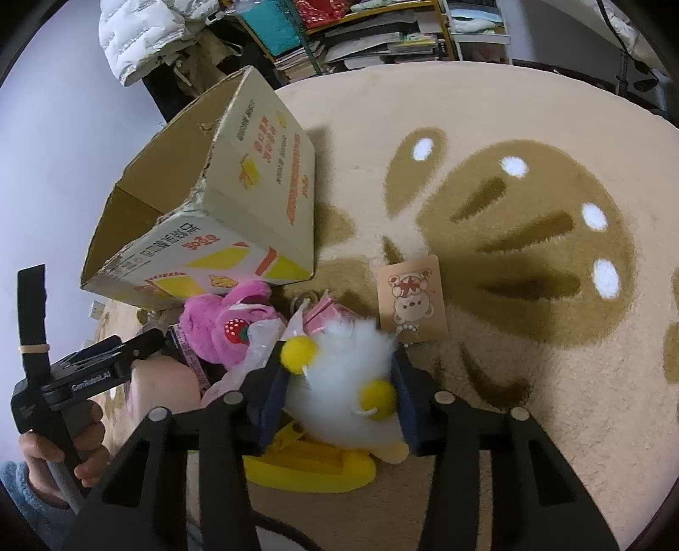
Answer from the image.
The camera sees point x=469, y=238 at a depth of 5.9 in.
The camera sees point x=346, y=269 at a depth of 7.1 in.
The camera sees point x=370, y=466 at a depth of 3.7 in.
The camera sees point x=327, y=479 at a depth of 3.3 in.
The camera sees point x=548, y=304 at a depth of 4.5 in.
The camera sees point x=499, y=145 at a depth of 6.3 in.
